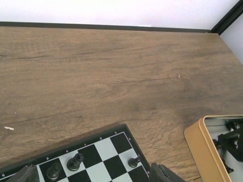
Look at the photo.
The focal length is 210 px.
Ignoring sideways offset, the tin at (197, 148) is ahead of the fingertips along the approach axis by 263 mm.
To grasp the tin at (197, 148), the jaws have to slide right.
